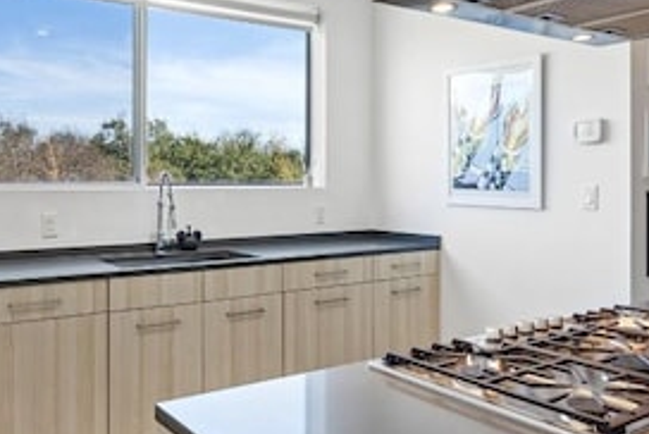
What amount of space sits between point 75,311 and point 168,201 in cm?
99

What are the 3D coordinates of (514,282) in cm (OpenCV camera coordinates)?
(97, 33, 371)

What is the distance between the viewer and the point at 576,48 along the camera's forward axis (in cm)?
335

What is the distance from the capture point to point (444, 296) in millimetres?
4103

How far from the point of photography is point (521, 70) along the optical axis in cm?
363

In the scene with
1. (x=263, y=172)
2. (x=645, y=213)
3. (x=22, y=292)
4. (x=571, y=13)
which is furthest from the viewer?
(x=263, y=172)

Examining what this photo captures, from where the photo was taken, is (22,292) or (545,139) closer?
(22,292)

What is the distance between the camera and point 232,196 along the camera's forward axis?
389 centimetres

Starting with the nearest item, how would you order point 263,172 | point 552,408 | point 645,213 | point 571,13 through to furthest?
point 552,408 < point 571,13 < point 645,213 < point 263,172

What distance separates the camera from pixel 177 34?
3751 mm

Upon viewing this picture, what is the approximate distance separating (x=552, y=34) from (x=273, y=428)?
1297 mm

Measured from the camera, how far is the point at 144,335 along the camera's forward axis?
2.95 metres

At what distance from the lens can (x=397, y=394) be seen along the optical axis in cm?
135

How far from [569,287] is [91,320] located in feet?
7.31

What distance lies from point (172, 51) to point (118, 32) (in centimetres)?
33

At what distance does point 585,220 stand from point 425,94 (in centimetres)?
127

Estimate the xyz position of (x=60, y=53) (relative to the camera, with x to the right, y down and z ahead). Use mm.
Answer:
(-1347, -835, 3340)

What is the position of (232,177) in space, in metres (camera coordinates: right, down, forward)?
(-0.55, -0.24, 3.99)

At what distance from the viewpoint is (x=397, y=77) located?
14.4 feet

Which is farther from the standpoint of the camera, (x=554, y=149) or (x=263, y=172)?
(x=263, y=172)

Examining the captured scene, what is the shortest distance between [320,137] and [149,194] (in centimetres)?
125

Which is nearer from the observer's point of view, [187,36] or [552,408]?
[552,408]

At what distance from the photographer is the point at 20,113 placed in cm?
323
